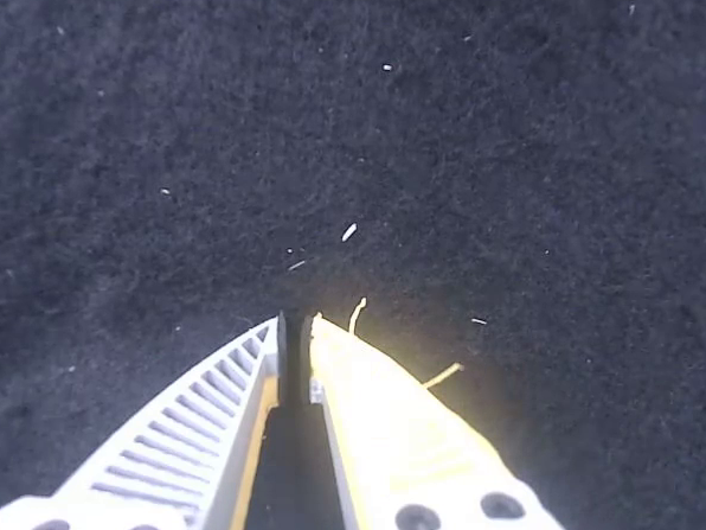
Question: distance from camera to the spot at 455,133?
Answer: Around 13.8 centimeters.

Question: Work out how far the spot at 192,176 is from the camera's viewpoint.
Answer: Around 12.9 centimeters.

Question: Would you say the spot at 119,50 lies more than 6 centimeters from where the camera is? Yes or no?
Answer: Yes.

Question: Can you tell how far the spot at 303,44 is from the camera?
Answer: Around 13.3 centimeters.

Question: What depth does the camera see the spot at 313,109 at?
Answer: Around 13.2 centimeters.

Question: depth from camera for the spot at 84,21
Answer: Around 12.1 centimeters.

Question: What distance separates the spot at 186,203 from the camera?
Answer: Around 13.0 centimeters.

